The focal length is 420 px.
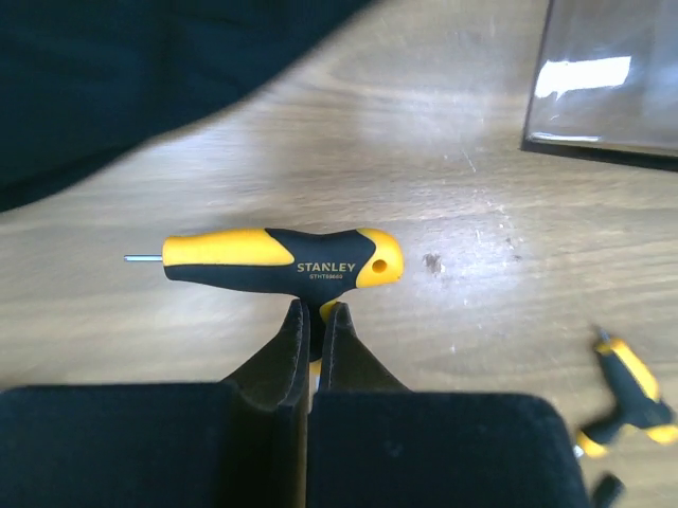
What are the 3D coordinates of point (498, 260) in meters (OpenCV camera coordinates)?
(0.079, 0.001, 0.207)

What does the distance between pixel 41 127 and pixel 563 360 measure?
0.261 meters

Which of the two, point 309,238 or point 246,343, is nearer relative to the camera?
point 309,238

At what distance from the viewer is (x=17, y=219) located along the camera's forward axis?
17.3 centimetres

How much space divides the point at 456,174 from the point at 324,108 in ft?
0.220

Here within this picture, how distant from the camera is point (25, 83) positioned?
13.3 centimetres

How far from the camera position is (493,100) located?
0.184 meters

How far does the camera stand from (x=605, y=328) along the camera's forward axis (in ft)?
0.747

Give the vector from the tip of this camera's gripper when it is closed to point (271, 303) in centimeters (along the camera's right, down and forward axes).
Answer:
(-2.7, 0.2, 4.9)

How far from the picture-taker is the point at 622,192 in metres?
0.205

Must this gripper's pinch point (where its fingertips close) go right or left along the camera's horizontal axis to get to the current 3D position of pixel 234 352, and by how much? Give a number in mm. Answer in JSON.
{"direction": "left", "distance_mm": 46}

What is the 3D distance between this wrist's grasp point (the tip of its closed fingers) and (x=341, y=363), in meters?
0.061

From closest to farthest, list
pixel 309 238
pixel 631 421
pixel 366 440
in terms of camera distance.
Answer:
pixel 366 440, pixel 309 238, pixel 631 421

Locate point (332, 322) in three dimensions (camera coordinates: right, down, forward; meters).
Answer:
(-0.003, 0.018, 0.119)

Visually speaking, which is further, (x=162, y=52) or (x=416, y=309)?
(x=416, y=309)

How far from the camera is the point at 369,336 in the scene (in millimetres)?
210

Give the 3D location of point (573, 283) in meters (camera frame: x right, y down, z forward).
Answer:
(0.122, 0.013, 0.217)

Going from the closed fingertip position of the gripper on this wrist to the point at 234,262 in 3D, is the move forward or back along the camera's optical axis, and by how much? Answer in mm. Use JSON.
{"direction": "back", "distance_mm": 19}

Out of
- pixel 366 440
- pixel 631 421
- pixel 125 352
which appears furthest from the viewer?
pixel 631 421

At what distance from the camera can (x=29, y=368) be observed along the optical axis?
0.632ft

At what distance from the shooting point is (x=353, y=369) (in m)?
0.085

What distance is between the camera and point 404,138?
7.25 inches

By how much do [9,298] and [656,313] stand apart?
1.074 ft

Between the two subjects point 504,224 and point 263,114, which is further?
point 504,224

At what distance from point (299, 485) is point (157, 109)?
134mm

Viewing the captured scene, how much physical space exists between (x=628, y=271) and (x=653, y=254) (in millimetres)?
15

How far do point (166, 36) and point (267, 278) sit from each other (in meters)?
0.093
